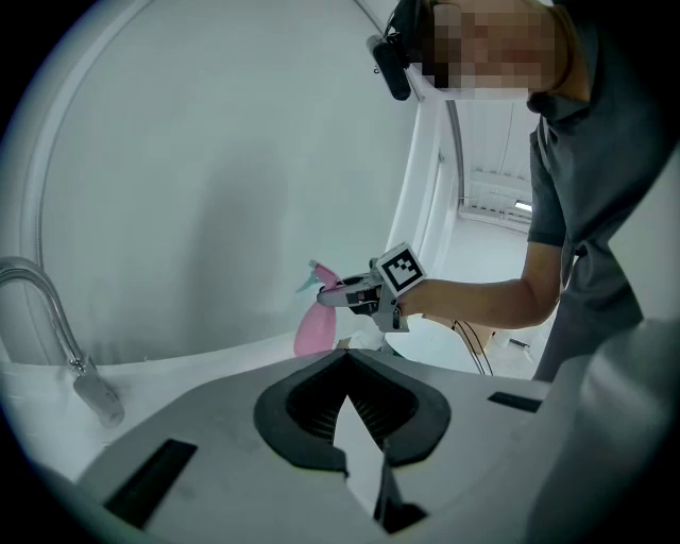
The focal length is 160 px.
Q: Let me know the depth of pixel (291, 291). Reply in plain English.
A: It's 61.2 centimeters away.
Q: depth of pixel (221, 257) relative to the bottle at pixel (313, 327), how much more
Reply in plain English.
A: It's 5.7 centimeters farther away.
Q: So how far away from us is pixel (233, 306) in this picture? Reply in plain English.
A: It's about 45.0 centimeters away.
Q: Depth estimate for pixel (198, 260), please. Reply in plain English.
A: Roughly 34.0 centimeters from the viewpoint.
